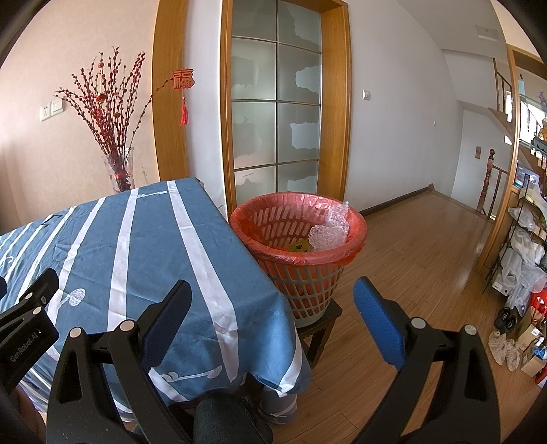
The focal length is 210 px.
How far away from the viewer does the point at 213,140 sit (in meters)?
1.048

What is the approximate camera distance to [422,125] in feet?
6.921

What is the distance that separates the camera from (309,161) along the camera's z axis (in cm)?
181.1

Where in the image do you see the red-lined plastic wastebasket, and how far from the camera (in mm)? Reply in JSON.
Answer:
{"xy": [301, 257], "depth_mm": 321}

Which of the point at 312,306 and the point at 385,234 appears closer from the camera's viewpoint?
the point at 312,306

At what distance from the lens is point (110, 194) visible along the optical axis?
861mm

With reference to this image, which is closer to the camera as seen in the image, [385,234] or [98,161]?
[98,161]

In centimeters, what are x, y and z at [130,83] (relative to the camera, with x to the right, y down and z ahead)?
(-54.2, -52.9, 53.1)

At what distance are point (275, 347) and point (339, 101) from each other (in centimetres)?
169.3

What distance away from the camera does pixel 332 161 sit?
1684mm

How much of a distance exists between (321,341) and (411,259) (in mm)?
1243

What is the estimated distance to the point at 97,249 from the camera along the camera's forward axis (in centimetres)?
29.7

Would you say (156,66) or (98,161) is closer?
(156,66)

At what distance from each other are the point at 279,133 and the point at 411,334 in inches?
65.28

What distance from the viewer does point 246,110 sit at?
134.0 centimetres

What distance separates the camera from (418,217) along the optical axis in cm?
208.8

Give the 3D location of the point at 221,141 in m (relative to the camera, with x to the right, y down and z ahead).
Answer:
(-0.280, -0.438, 1.066)

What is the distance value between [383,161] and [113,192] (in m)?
2.295
